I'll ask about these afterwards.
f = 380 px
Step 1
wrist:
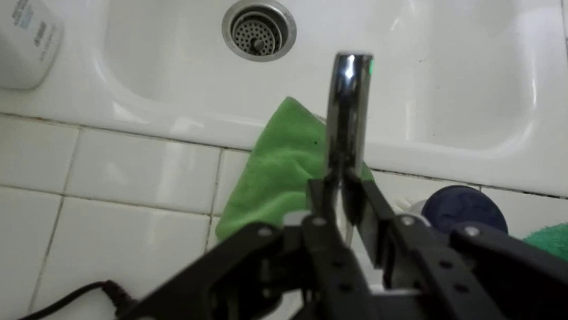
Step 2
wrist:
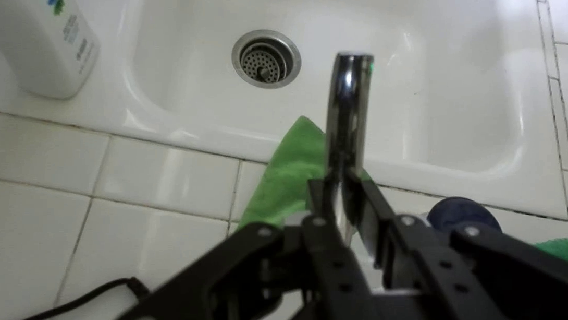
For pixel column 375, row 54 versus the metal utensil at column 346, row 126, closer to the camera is the metal utensil at column 346, row 126.
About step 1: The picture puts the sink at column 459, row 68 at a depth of 495 mm.
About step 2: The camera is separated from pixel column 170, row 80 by 549 mm.
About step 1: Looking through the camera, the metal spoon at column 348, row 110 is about 167 mm away.
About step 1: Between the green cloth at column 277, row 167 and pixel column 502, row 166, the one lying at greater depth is pixel column 502, row 166.
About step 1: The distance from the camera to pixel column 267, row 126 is 319 mm.
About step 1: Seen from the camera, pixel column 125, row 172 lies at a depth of 296 mm.
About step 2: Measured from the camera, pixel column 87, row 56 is 329 mm away.
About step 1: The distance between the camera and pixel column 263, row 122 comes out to 326 mm.
